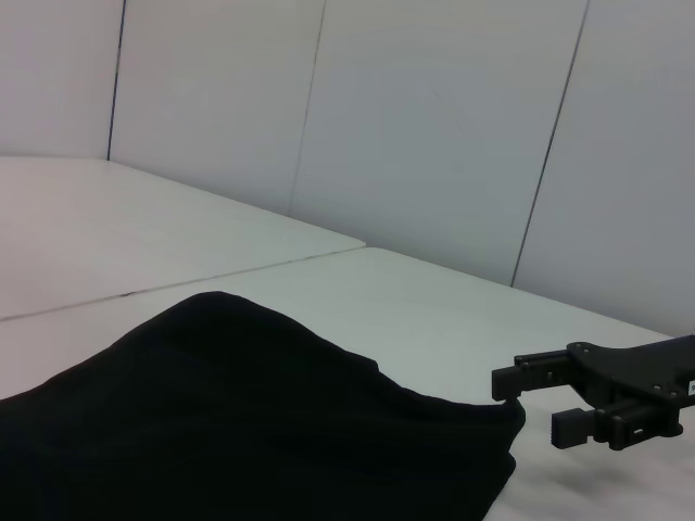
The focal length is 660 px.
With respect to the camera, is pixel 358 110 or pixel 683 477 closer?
pixel 683 477

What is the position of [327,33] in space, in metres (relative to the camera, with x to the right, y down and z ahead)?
(-0.018, -0.336, 0.961)

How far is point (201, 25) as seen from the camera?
1.05m

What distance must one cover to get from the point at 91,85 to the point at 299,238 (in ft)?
1.62

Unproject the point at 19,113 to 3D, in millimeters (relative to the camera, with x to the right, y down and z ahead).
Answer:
(-503, -238, 1049)

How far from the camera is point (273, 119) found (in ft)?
3.36

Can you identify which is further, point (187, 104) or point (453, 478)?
point (187, 104)

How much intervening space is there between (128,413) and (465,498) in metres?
0.19

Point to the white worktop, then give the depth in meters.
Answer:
(434, 315), 0.685 meters

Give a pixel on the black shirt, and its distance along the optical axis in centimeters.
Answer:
[250, 435], 36.3 centimeters

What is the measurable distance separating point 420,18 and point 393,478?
0.70 metres

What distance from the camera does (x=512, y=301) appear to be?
0.81 meters

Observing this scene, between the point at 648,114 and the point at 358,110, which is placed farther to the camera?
the point at 358,110

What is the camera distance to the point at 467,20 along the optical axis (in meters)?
0.87

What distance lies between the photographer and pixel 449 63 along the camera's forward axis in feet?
2.92

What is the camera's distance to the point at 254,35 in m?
1.02

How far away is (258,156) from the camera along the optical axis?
1.05 meters

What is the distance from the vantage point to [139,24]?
1.11 meters

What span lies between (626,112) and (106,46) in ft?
2.67
